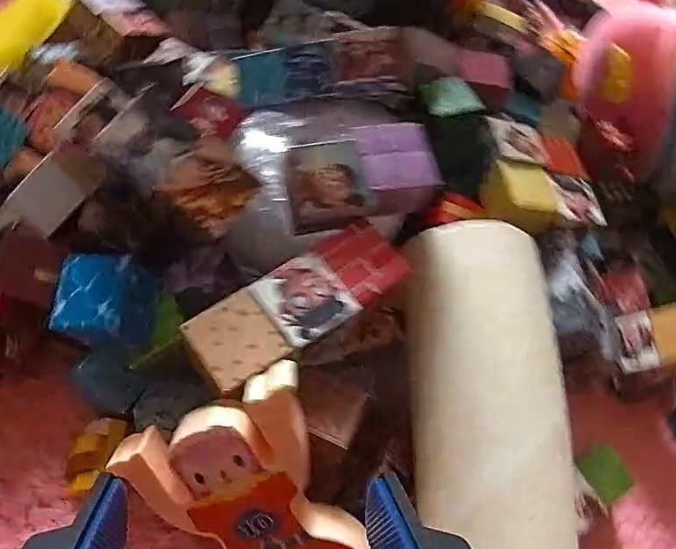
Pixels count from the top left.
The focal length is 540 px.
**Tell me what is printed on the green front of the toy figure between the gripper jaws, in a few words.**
Its front is orange-red, with the number 10.

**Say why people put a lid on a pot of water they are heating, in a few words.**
To make it boil faster

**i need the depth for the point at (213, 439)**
Around 0.114 m.

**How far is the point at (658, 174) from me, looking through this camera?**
Around 0.222 m.

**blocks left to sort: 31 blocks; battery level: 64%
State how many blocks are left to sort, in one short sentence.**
There are 31 blocks left to sort.

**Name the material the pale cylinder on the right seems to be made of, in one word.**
Cardboard

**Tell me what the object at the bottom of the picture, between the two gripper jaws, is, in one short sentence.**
It is a toy figure with a face and raised arms.

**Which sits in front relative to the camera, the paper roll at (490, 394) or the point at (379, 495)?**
That's the point at (379, 495).

